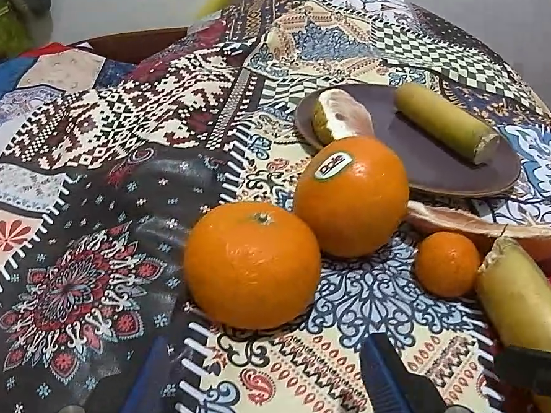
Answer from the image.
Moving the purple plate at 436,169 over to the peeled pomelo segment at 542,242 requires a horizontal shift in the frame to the right.
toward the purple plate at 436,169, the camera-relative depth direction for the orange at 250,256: farther
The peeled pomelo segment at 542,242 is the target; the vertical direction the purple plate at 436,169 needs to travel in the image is down.
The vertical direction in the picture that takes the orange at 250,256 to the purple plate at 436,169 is up.
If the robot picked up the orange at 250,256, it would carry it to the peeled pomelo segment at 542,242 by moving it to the right in the frame.
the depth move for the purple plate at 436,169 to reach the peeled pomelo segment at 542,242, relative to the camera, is closer
